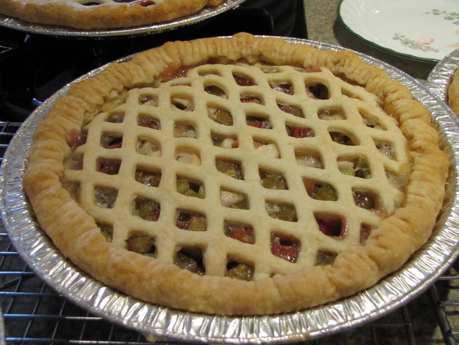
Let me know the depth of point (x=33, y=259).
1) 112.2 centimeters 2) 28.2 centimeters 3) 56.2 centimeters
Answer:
2
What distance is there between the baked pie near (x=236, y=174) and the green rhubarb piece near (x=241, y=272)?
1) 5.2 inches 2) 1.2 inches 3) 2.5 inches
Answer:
3
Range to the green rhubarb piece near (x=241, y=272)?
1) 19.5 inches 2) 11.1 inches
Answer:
2
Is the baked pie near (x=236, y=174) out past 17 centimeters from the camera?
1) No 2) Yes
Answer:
2
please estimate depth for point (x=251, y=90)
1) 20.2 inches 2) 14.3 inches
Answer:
2
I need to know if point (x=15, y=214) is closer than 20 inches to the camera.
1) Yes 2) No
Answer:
1
